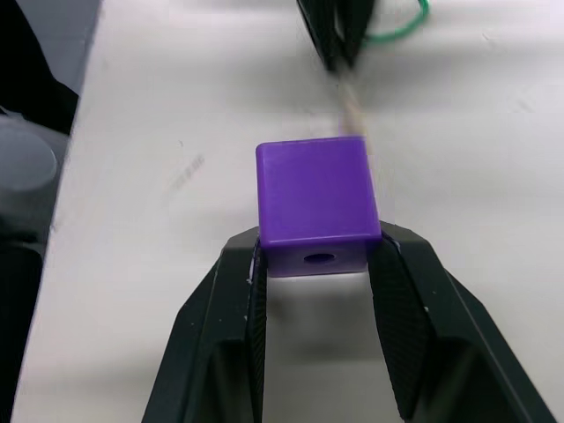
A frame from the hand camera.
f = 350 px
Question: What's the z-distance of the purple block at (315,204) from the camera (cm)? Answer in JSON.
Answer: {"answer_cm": 8.1}

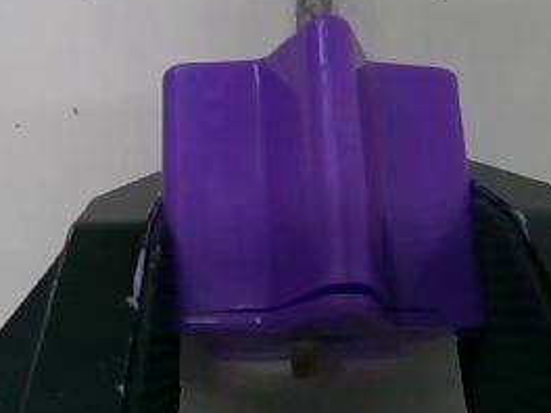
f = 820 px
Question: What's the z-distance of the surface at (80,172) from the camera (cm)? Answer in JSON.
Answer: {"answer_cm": 10.4}

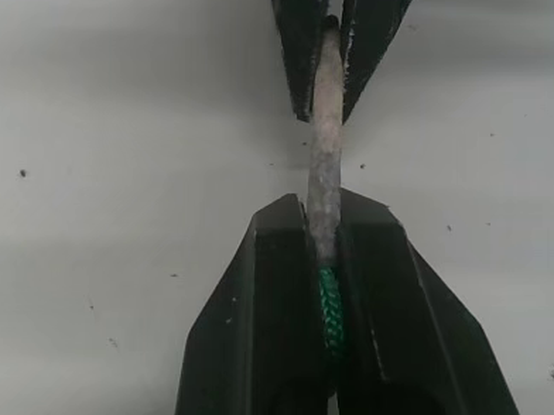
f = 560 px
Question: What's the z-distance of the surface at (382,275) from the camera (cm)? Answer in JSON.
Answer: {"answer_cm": 7.1}

